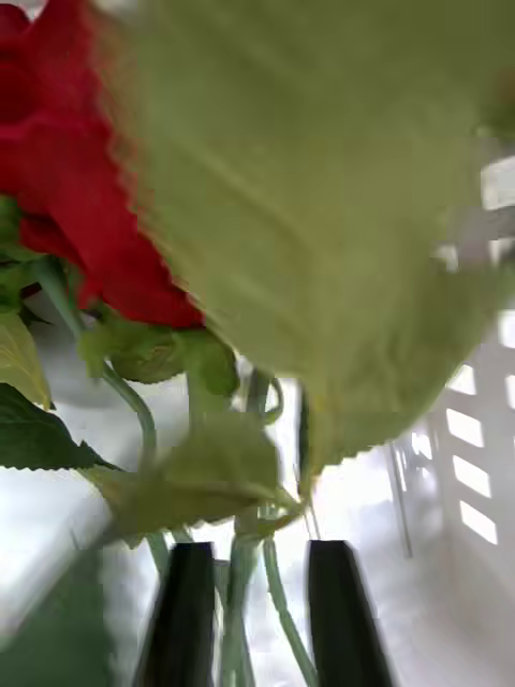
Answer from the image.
Operator: what is distance between the slotted box wall at pixel [473, 430] and point [124, 581]
Answer in millimetres. No need to be exact.
Robot: 176
Operator: Give the depth of point [119, 411] relative to the camera. Answer in millimetres. No need to be exact.
Robot: 191
Operator: Along the viewing direction, how far away is point [55, 572], in millimetres? No need to be exact.
Robot: 194
Operator: Find the depth of the slotted box wall at pixel [473, 430]. Answer in millimetres. No need to be exact.
Robot: 185
Operator: Point [459, 563] and point [63, 363]: which of them is farther from the lens?
Robot: point [459, 563]
Operator: From this vantage point, how far off is point [103, 582], in millimetres? No need to be exact.
Robot: 198
Operator: What distance separates point [124, 581] from the camera, in millimetres? No need to be exact.
Robot: 200
Operator: Estimate the distance from the camera to point [128, 646]. Answer in millimetres. No need to be exact.
Robot: 204
